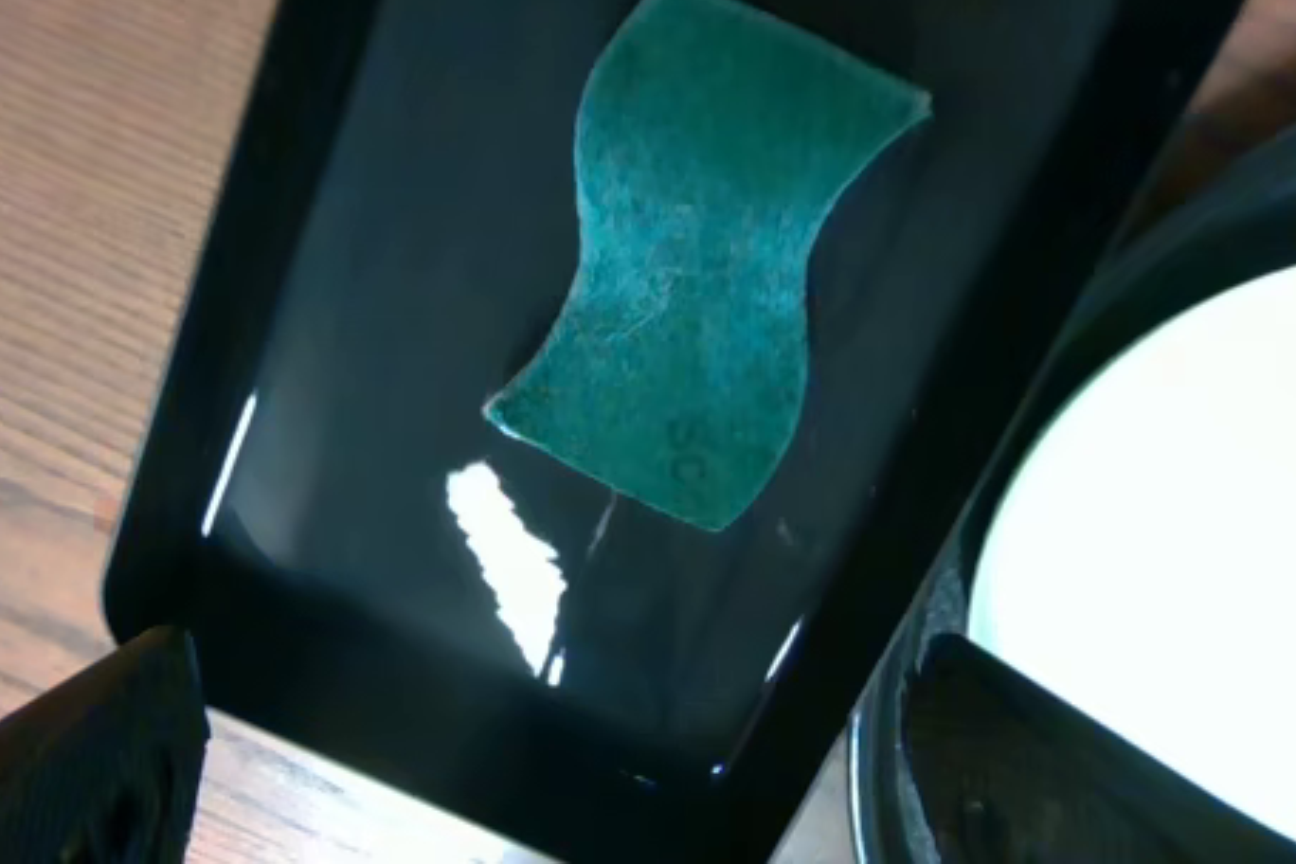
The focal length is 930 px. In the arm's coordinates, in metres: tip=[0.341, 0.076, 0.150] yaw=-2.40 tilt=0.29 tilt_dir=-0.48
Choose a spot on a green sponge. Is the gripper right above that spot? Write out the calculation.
Green sponge: at (734, 123)
Spot straight below the gripper: (606, 393)
Error right in the picture ≈ 0.028 m
Error up in the picture ≈ 0.064 m
Picture right, in the arm's axes = (cos(yaw), sin(yaw)) = (cos(-2.40), sin(-2.40)) = (-0.737, -0.675)
Picture up, in the arm's axes = (-sin(yaw), cos(yaw)) = (0.675, -0.737)
Move = error right × picture right + error up × picture up = 0.028 × (-0.737, -0.675) + 0.064 × (0.675, -0.737) = (0.023, -0.066) m
New position = tip + move = (0.341, 0.076) + (0.023, -0.066) = (0.364, 0.010) m
Length of the move = √(0.023² + (-0.066)²) = 0.070 m
Lined up (within 0.02 m)? 0.070 ≥ 0.02, so no
